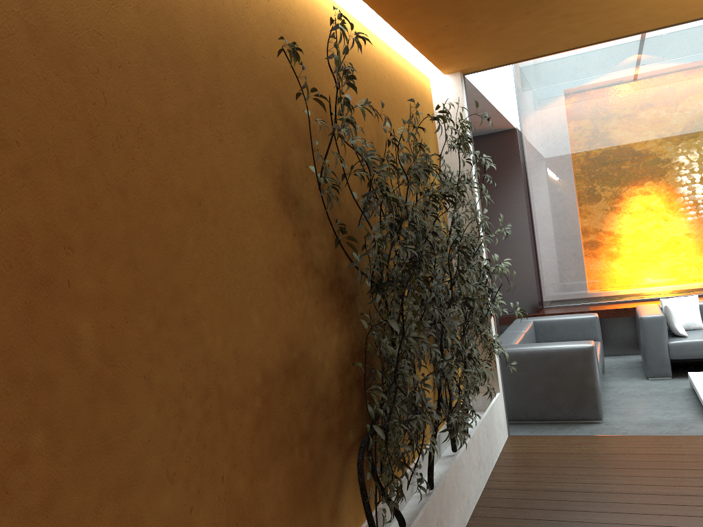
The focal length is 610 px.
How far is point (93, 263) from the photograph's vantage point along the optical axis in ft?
5.03

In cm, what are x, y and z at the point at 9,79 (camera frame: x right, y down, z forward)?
(-77, -41, 137)

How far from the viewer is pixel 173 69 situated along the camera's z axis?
1918mm

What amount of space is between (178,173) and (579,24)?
10.9 ft

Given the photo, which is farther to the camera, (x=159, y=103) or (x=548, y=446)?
(x=548, y=446)

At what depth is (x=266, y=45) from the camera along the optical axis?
2496 mm

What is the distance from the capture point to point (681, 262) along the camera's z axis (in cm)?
759

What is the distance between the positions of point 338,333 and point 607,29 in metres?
3.09

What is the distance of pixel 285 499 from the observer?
224 centimetres

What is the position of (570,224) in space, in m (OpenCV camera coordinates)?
(2.90, -0.52, 8.07)

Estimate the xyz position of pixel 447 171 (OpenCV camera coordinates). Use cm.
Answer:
(71, -68, 447)

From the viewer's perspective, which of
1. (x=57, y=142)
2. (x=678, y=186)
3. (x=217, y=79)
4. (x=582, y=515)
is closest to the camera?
(x=57, y=142)

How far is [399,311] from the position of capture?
90.8 inches

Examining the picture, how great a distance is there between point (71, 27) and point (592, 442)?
14.5 feet

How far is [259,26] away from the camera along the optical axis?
246 centimetres

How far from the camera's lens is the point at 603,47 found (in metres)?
7.78

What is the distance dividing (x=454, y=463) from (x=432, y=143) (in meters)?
2.49

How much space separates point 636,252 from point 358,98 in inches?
226

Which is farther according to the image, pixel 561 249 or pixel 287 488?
pixel 561 249

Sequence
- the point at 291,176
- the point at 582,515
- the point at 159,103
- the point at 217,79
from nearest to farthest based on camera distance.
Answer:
1. the point at 159,103
2. the point at 217,79
3. the point at 291,176
4. the point at 582,515

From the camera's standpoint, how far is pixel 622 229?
308 inches

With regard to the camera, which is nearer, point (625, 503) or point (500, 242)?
point (625, 503)

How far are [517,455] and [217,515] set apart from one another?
320 centimetres
